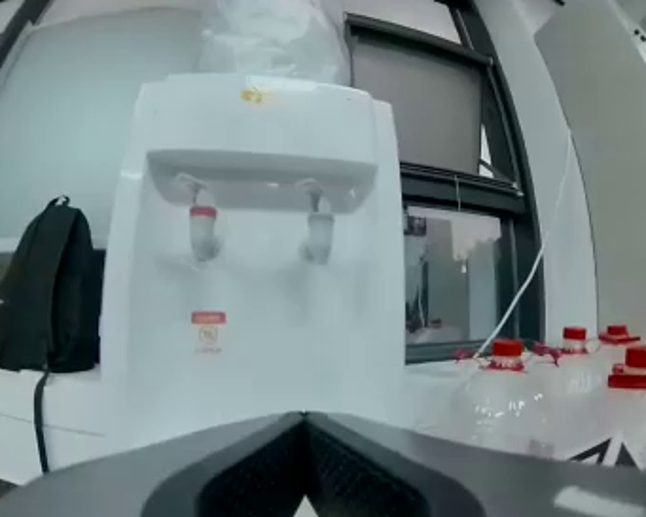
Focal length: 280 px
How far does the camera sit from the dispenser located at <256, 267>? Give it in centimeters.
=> 29.1cm
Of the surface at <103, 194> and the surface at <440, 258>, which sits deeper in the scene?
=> the surface at <440, 258>
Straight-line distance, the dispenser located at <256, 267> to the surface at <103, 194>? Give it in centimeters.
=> 96.2cm
